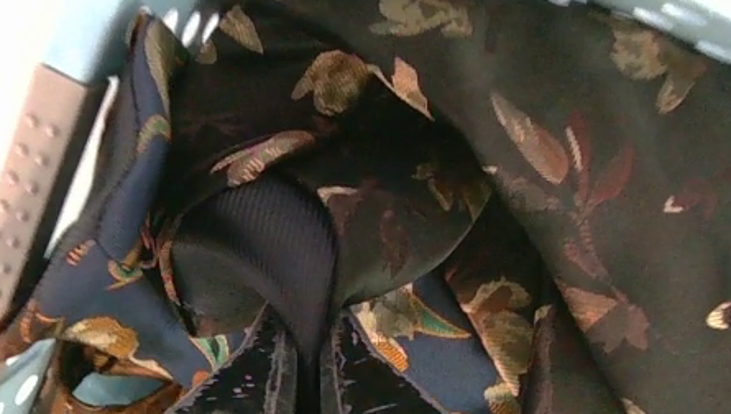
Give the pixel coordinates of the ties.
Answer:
(626, 209)

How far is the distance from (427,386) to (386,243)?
0.188 ft

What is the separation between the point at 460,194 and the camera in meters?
0.156

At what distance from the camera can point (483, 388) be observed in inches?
6.87

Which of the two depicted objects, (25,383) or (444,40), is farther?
(25,383)

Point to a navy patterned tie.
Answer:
(102, 304)

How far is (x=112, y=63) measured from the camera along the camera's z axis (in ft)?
0.443

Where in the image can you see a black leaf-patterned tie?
[531, 41]

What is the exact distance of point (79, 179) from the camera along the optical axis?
0.144m

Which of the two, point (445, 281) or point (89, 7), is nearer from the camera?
point (89, 7)

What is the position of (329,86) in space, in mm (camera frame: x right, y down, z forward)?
(-9, -27, 161)

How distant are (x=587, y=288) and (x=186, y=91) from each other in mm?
96

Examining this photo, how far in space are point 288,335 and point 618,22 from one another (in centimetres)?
9.9

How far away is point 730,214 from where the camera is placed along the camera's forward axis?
0.476 feet

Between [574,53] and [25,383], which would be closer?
[574,53]

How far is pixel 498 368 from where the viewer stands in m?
0.172

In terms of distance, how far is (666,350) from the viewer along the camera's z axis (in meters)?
0.142

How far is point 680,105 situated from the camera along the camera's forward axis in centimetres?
15.1

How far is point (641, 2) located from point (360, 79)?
0.197ft

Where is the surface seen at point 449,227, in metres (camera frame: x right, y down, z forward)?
(0.017, 0.004, 0.150)
